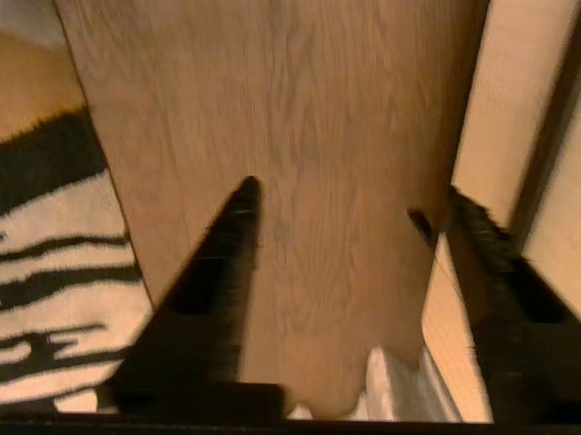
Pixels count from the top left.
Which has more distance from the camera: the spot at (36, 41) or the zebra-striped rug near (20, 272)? The zebra-striped rug near (20, 272) is further.
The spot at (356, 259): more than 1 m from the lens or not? No
